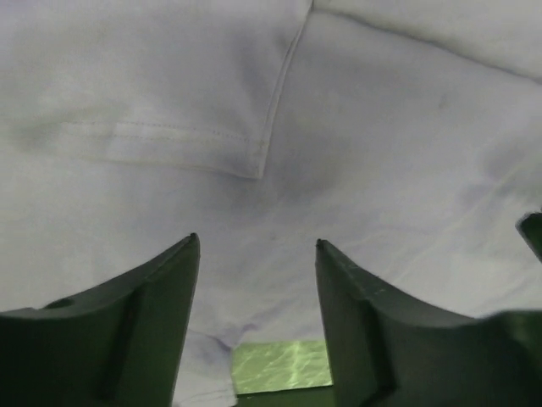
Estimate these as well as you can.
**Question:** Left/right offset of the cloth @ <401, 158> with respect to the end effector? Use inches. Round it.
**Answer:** Right: 4 inches.

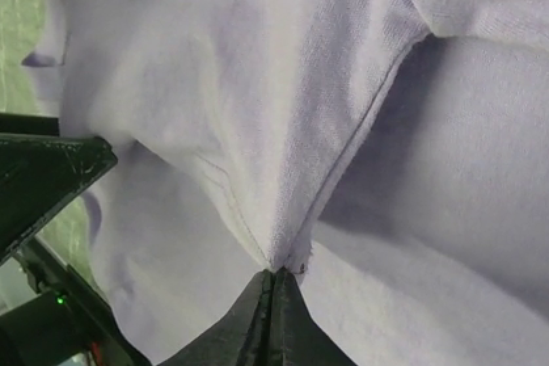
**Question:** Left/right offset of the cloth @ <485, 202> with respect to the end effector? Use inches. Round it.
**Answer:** Right: 2 inches.

